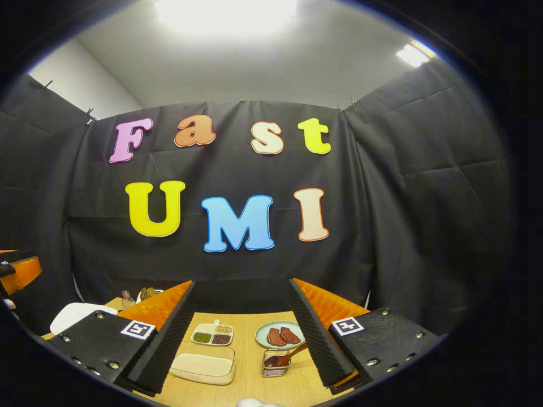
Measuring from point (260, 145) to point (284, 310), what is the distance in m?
1.005

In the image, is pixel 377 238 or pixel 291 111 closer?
pixel 377 238

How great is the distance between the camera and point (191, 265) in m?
0.759

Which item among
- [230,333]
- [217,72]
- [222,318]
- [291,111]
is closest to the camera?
[230,333]

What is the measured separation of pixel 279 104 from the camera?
105.2 centimetres

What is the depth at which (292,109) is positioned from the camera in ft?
3.474

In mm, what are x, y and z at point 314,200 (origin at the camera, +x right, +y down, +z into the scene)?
(223, -18, 930)

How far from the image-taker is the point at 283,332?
0.529 m

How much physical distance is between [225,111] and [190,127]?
0.796 ft

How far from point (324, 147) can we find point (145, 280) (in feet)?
4.257

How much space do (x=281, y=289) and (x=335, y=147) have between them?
3.165 ft

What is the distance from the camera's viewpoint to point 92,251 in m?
0.596

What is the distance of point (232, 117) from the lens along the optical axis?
3.092 ft

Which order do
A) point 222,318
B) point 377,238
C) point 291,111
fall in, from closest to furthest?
point 222,318 → point 377,238 → point 291,111

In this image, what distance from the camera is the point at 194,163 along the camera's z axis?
0.832m

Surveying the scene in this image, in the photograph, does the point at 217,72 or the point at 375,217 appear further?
the point at 217,72

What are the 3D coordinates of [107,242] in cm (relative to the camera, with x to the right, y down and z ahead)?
(-84.2, 23.3, 64.5)

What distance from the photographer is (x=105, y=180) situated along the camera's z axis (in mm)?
681

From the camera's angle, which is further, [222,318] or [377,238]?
[377,238]

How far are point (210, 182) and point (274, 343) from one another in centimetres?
84.6

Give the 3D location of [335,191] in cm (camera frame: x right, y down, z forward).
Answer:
(35.1, -7.2, 95.9)

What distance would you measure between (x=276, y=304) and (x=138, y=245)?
0.786 m

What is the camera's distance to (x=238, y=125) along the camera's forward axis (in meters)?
0.943
